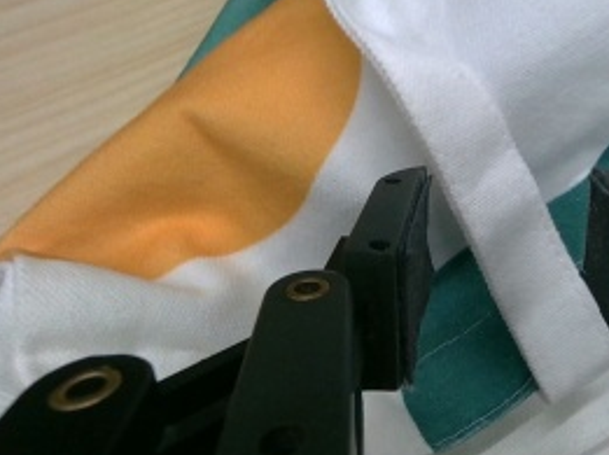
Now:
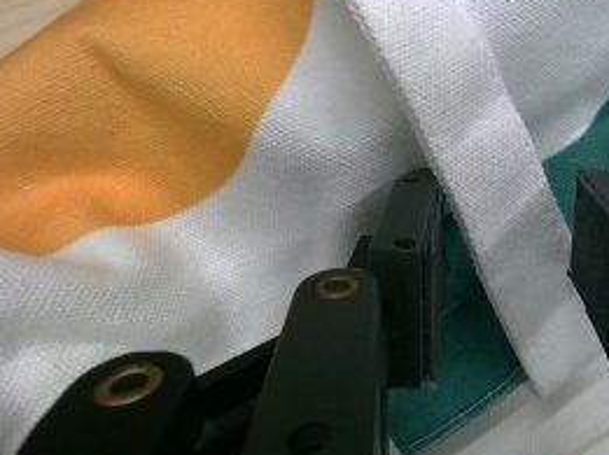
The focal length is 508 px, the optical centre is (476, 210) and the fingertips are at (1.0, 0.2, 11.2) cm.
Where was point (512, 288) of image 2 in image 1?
[521, 307]
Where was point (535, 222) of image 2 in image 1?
[541, 252]
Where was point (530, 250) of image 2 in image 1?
[538, 276]
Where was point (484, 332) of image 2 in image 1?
[501, 347]
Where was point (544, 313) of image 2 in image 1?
[553, 329]
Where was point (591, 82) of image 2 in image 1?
[591, 134]
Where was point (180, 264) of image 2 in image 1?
[251, 288]
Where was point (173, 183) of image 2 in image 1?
[246, 222]
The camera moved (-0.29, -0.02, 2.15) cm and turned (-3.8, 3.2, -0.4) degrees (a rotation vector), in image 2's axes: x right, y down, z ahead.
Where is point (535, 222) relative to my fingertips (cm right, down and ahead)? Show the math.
In image 1: (541, 252)
Lens distortion: small
With the camera's turn undone = (541, 252) rotated by (3.8, -3.2, 0.4) degrees = (512, 218)
Disparity in x = 512 - 535 = -23 px
Pixels from centre = 512 - 476 = 36 px
Depth = (focal length * move right - pixels from centre * move ahead) / disparity = (508 * (-0.29) - 36 * 2.15) / (-23) = (-147.32 - 77.4) / (-23) = -224.72 / (-23) = 9.8 cm
Right of the camera = (x - centre x) * depth / focal length = (535 - 476) * 9.8 / 508 = 1.1 cm
Down from the camera = (y - centre y) * depth / focal length = (222 - 210) * 9.8 / 508 = 0.2 cm
Offset = (right, down, depth) - fingertips = (1.1, 0.2, 9.8) - (1.0, 0.2, 11.2) = (0.1, 0.0, -1.4) cm
Between the fingers? yes
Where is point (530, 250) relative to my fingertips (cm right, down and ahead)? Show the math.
In image 1: (538, 276)
Lens distortion: small
With the camera's turn undone = (538, 276) rotated by (3.8, -3.2, 0.4) degrees = (509, 242)
Disparity in x = 509 - 530 = -21 px
Pixels from centre = 509 - 476 = 33 px
Depth = (focal length * move right - pixels from centre * move ahead) / disparity = (508 * (-0.29) - 33 * 2.15) / (-21) = (-147.32 - 70.95) / (-21) = -218.27 / (-21) = 10.4 cm
Right of the camera = (x - centre x) * depth / focal length = (530 - 476) * 10.4 / 508 = 1.1 cm
Down from the camera = (y - centre y) * depth / focal length = (250 - 210) * 10.4 / 508 = 0.8 cm
Offset = (right, down, depth) - fingertips = (1.1, 0.8, 10.4) - (1.0, 0.2, 11.2) = (0.1, 0.6, -0.8) cm
Between the fingers? yes
